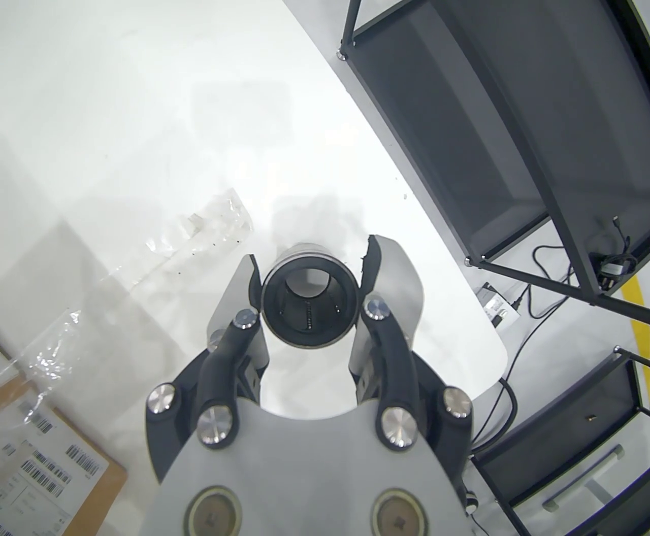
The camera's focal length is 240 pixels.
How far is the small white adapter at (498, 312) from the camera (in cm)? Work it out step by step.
Real size ≈ 14.9 cm
Edges: (478, 290), (510, 324)
Size in pixels = √((510 − 478)² + (324 − 290)²) = 47 px
Depth = focal length × real size / size in pixels = 240 × 14.9 / 47 = 76.1 cm
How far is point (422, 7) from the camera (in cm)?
64.3
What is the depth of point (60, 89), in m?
0.161
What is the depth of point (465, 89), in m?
0.689
